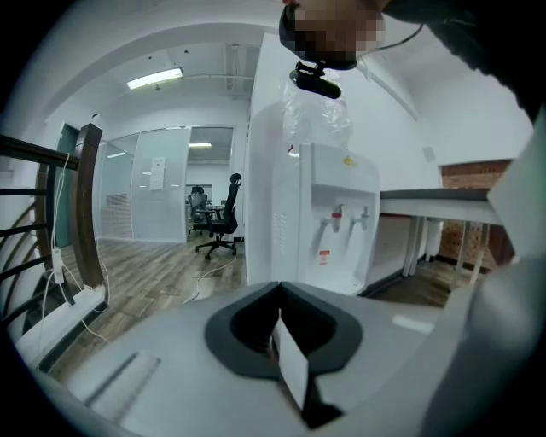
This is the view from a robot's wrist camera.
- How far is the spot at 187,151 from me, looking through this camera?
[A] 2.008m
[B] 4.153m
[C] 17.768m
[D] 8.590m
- A
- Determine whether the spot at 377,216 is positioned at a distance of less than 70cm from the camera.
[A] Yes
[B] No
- A
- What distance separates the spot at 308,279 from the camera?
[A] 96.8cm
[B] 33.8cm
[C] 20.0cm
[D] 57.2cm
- B
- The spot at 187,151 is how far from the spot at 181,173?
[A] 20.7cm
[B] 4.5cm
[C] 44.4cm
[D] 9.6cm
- C
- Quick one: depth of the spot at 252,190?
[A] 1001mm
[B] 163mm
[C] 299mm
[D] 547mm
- D
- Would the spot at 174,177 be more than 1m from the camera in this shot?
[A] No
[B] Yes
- B
